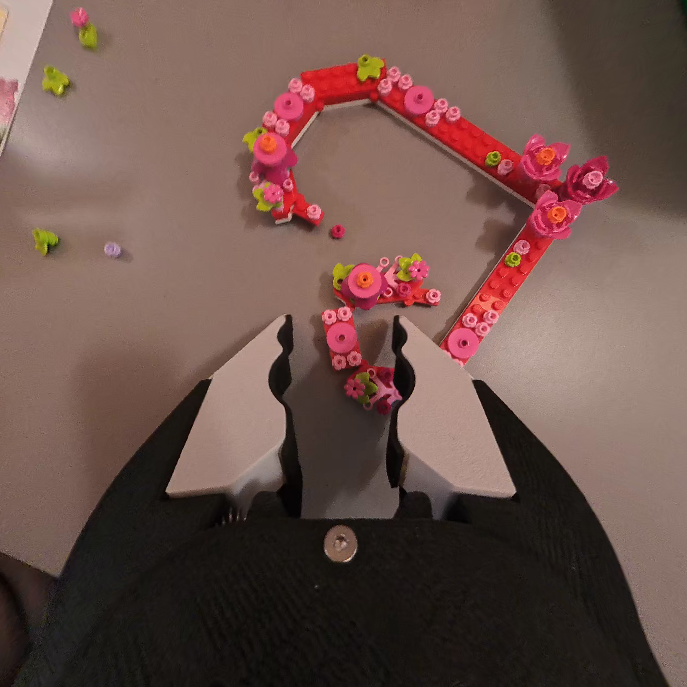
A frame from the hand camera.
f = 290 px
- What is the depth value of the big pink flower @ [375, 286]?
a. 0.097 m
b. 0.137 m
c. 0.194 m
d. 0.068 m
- b. 0.137 m
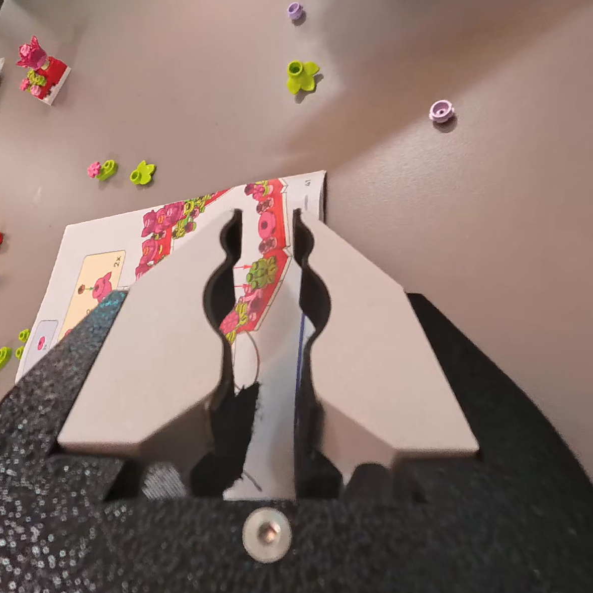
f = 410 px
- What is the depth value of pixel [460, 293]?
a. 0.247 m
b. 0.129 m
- b. 0.129 m
